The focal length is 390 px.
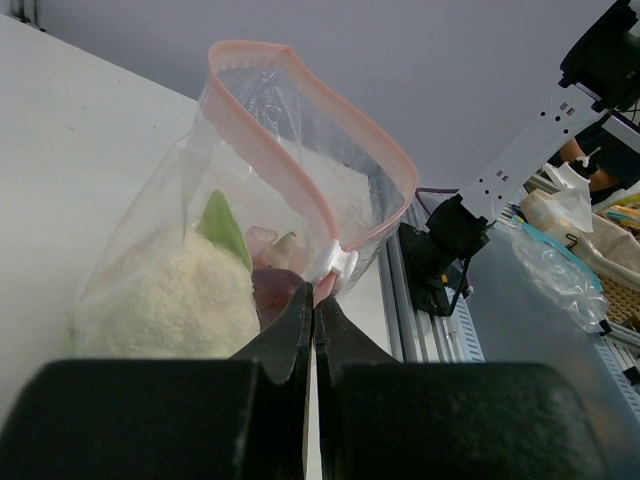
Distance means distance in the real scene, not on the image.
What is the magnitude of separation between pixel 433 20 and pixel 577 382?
0.679 m

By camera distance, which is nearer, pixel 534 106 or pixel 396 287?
pixel 396 287

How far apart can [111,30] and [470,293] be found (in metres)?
0.810

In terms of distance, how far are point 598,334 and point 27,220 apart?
0.995m

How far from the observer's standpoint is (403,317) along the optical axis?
569mm

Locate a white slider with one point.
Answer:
[337, 265]

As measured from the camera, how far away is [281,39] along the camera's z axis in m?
0.721

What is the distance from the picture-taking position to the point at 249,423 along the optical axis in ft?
0.105

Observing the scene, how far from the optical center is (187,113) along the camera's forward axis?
0.672 m

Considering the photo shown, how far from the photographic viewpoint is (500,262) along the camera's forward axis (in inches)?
32.49

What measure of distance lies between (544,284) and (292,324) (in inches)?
34.30

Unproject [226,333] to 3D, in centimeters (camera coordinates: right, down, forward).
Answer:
(-5.3, 5.0, 21.8)

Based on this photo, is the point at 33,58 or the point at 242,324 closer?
the point at 242,324

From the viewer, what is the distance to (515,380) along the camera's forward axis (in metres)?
0.032

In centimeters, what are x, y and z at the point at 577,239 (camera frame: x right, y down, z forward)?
(67.3, -1.1, 101.4)

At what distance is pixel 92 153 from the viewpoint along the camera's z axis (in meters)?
0.506

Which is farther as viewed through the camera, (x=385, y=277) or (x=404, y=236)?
(x=404, y=236)

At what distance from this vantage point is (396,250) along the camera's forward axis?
0.670 metres
